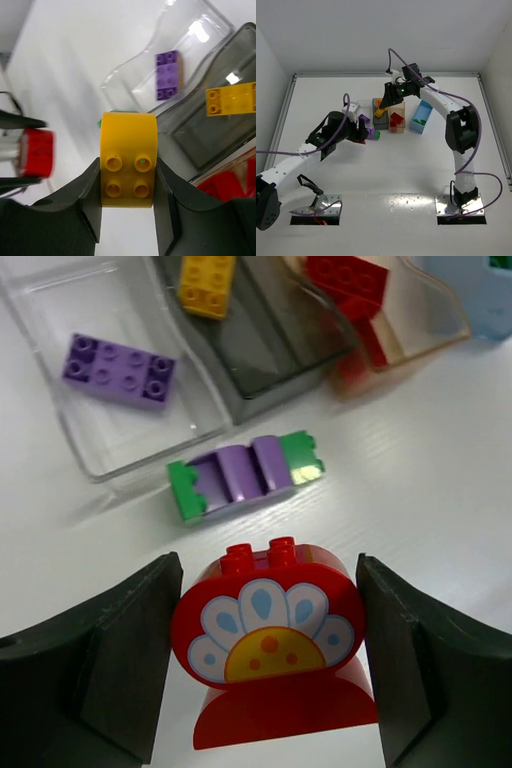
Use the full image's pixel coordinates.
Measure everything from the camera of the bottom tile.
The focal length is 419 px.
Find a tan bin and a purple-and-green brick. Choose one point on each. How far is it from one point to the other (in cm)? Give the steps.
Tan bin: at (417, 310), depth ≈ 30.5 cm
Purple-and-green brick: at (247, 472), depth ≈ 23.1 cm
Offset in the image plane ≈ 17.3 cm
Depth offset = 30.5 - 23.1 = 7.4 cm
Total distance = √(offset in the image plane² + depth offset²) = √(17.3² + 7.4²) = 18.8 cm
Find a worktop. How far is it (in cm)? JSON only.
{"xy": [476, 522], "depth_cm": 32.8}
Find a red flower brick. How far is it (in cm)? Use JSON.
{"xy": [268, 645], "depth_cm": 13.0}
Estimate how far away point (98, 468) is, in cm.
27.0
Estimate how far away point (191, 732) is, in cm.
26.4
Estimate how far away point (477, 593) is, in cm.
32.1
